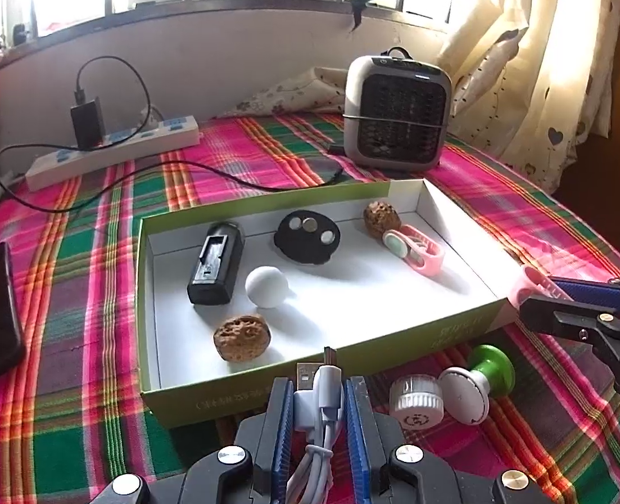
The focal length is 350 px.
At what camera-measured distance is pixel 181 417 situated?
0.462ft

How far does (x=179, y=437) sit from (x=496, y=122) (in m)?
0.89

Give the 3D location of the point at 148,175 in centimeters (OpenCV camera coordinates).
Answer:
(-18.6, -9.3, 36.5)

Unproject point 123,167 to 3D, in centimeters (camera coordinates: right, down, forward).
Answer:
(-23.7, -11.4, 39.0)

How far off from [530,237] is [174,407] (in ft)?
1.16

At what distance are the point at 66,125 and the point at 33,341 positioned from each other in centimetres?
46.5

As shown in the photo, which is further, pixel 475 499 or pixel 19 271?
pixel 19 271

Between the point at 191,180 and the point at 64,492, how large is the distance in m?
0.31

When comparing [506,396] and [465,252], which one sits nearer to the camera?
[506,396]

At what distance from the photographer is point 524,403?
0.16m

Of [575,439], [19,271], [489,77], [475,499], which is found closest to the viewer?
[475,499]

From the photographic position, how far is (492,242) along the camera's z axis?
231 millimetres

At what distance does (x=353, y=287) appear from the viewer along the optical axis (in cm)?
23.3

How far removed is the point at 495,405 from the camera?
0.16 meters

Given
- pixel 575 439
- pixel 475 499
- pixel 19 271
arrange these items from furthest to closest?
pixel 19 271, pixel 575 439, pixel 475 499

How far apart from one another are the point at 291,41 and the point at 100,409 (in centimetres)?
62.4

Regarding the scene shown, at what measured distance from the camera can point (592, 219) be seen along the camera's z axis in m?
0.81

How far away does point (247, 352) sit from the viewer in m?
0.17

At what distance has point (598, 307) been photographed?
11.7cm

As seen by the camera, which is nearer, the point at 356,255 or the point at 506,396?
the point at 506,396

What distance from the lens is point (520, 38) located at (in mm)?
483

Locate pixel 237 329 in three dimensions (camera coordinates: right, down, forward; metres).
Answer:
(-0.037, 0.039, 0.168)

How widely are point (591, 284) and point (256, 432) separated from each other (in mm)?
178
